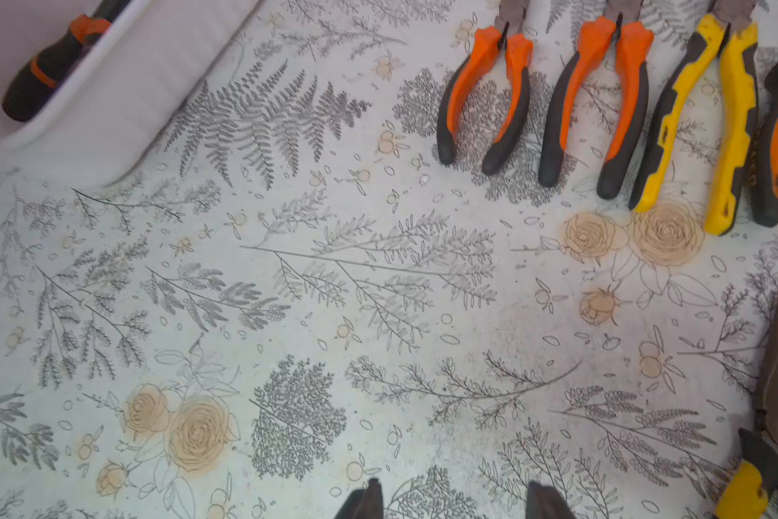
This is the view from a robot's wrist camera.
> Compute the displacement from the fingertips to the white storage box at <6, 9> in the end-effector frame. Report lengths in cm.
You'd move 31.9 centimeters to the left, 12.9 centimeters up and 27.0 centimeters forward.
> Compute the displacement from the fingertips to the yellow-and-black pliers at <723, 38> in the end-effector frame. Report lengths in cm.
You'd move 16.2 centimeters to the right, 10.7 centimeters up and 21.0 centimeters forward.
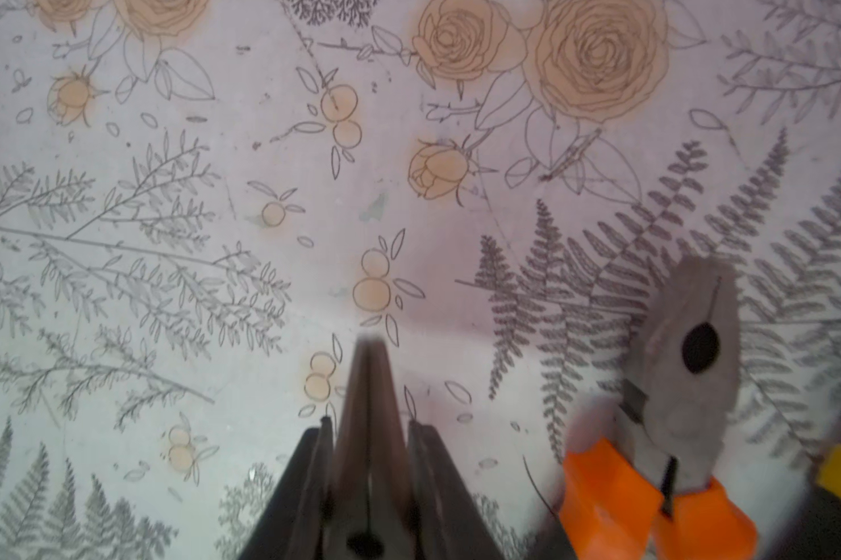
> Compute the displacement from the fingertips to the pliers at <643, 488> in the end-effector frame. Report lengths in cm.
You'd move 7.5 centimeters to the right, 1.5 centimeters down and 0.2 centimeters forward.
